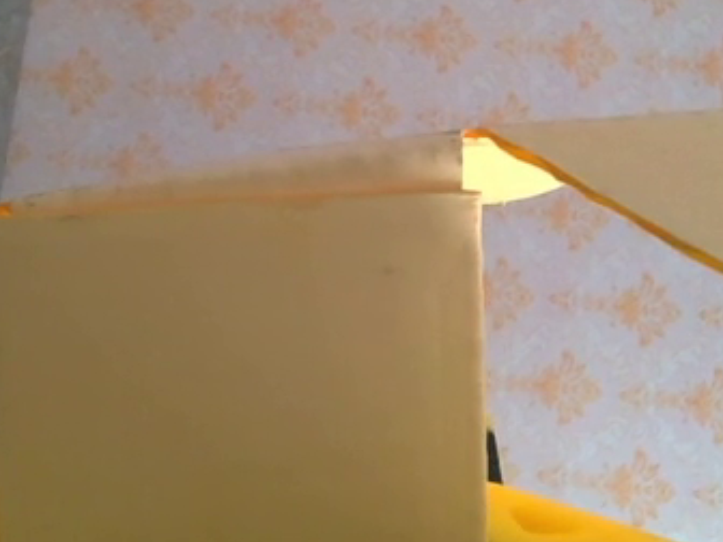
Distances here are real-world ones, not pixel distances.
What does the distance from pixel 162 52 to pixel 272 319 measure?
0.685 m

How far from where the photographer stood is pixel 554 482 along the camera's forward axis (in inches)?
28.17

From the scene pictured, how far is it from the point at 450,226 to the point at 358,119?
2.172ft

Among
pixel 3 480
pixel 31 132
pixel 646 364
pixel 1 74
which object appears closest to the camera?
pixel 3 480

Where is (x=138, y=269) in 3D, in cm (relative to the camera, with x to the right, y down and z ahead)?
(-1.7, 0.0, 6.3)

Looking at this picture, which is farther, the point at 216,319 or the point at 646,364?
the point at 646,364

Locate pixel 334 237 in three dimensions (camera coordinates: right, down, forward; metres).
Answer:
(-0.002, -0.003, 0.065)

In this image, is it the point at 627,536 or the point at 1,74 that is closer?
the point at 627,536

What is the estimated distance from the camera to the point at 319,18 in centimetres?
72.1

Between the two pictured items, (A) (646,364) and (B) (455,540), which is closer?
(B) (455,540)

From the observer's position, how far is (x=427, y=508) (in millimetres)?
70

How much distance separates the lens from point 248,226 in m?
0.064

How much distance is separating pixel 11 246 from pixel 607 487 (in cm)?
71.6

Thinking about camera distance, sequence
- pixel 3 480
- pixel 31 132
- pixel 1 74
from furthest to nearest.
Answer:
pixel 31 132 → pixel 1 74 → pixel 3 480

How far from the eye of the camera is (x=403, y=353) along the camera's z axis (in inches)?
2.65

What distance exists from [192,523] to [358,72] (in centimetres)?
68.2

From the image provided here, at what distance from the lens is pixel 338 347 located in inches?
2.61

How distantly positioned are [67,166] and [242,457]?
666 millimetres

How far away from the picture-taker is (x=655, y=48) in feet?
2.475

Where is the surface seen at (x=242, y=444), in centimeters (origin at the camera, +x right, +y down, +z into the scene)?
(-0.9, 1.3, 6.6)

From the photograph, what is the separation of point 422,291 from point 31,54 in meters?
0.710

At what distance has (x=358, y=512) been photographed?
2.71 inches

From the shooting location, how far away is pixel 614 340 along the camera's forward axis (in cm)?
72.9
